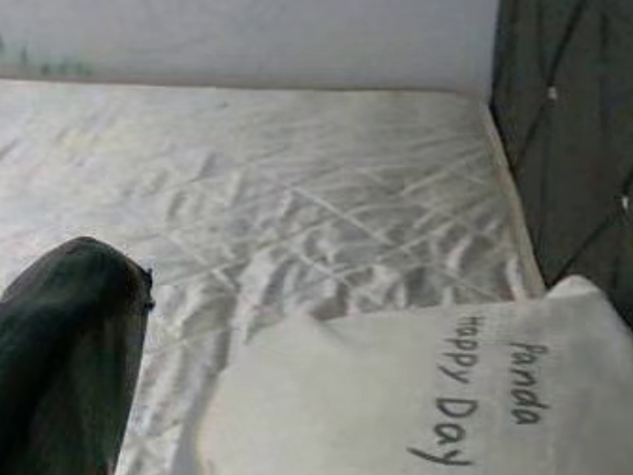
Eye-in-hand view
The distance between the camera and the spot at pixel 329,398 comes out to forty-three centimetres.
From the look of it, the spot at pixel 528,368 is forty-four centimetres from the camera.
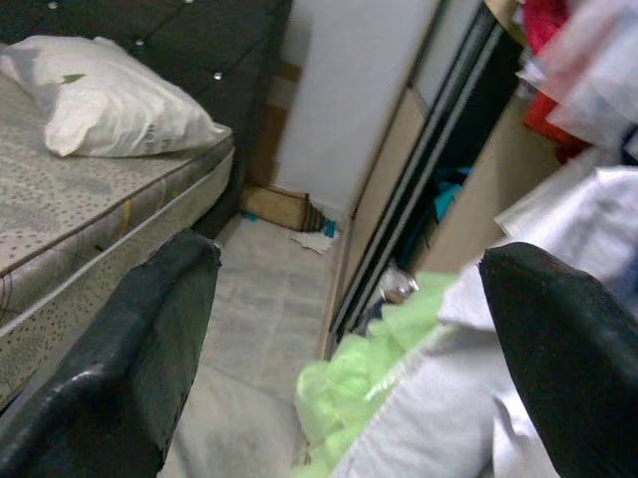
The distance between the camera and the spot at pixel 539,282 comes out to eight centimetres.
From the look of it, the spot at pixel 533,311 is eight centimetres from the camera.
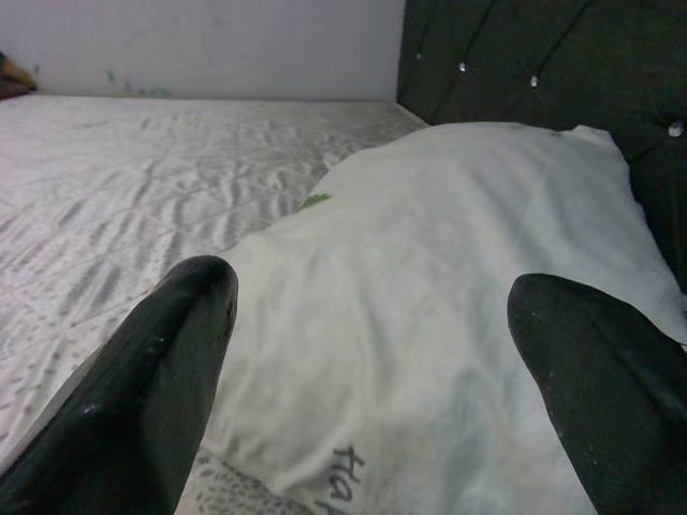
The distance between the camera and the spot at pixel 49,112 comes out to one hundred four centimetres.
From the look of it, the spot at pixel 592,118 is sixty-one centimetres from the camera.
